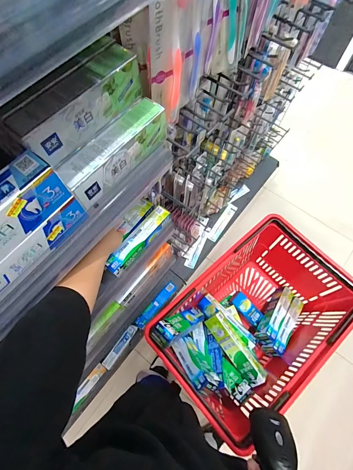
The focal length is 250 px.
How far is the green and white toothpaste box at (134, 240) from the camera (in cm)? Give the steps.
Edge pixels: (166, 209), (109, 271)
Actual span: about 20.5 cm
Apparent span = sqrt((166 - 109)^2 + (271 - 209)^2) = 84 px
Depth = focal length * actual span / apparent span = 250 * 20.5 / 84 = 61.0 cm
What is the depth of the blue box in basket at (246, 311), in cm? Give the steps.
Edge pixels: (233, 295), (259, 322)
Actual span: about 11.4 cm
Apparent span = sqrt((259 - 233)^2 + (322 - 295)^2) = 37 px
Depth = focal length * actual span / apparent span = 250 * 11.4 / 37 = 77.0 cm
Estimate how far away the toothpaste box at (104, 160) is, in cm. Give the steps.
Edge pixels: (69, 190), (163, 109)
Actual span: about 18.0 cm
Apparent span = sqrt((163 - 69)^2 + (190 - 109)^2) = 124 px
Depth = focal length * actual span / apparent span = 250 * 18.0 / 124 = 36.3 cm
